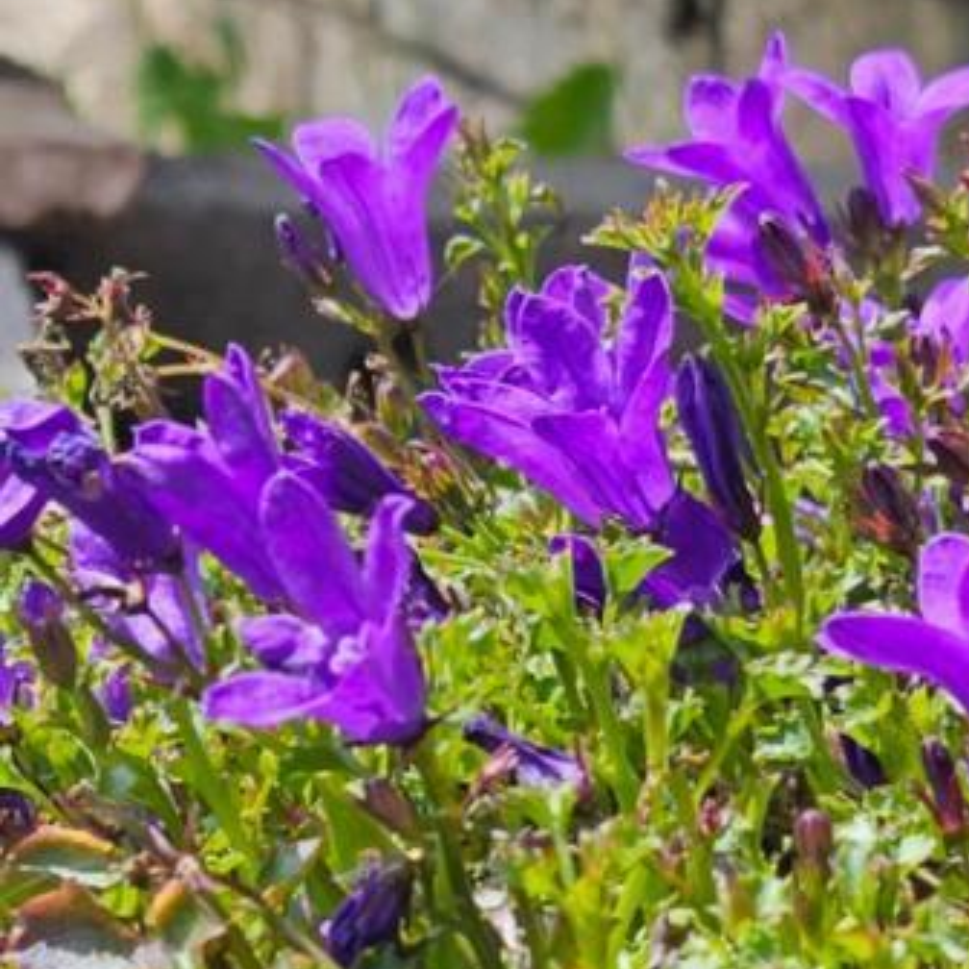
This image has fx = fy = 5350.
The flower bud seen at column 716, row 442 is at a depth of 519 millimetres.
The spot at column 240, row 526 is at a depth of 477 millimetres.
The spot at column 846, row 295 is at a depth of 526 millimetres.
